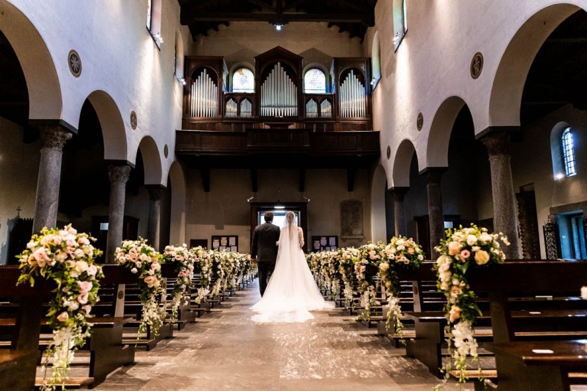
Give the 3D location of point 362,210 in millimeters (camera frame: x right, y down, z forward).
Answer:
(3304, 705, 19578)

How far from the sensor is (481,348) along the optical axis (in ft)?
14.2

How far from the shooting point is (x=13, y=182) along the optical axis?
46.7 ft

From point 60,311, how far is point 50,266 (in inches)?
12.4

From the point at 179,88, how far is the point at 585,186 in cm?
1511

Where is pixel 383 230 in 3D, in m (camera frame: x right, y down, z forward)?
(4.04, 1.57, 18.38)

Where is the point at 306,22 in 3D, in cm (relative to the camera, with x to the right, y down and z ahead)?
(67, -865, 2038)

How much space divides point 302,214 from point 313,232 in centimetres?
113

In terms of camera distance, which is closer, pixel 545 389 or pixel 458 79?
pixel 545 389

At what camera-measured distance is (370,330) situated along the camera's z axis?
5797 millimetres

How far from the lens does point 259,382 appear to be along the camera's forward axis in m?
3.48

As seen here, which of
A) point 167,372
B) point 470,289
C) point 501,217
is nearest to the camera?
point 470,289

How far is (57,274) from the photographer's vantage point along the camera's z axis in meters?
2.77

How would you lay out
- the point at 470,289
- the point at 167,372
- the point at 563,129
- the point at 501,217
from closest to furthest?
the point at 470,289, the point at 167,372, the point at 501,217, the point at 563,129

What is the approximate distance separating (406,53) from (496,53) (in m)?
5.65

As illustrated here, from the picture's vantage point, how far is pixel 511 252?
7938mm

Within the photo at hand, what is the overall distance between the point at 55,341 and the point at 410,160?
13.5m

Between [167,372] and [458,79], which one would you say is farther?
[458,79]

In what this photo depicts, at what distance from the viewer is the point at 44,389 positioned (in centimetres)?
277

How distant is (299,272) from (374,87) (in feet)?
38.4

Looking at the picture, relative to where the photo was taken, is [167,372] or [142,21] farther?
[142,21]

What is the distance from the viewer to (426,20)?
444 inches

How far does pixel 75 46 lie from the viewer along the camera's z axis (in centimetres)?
837
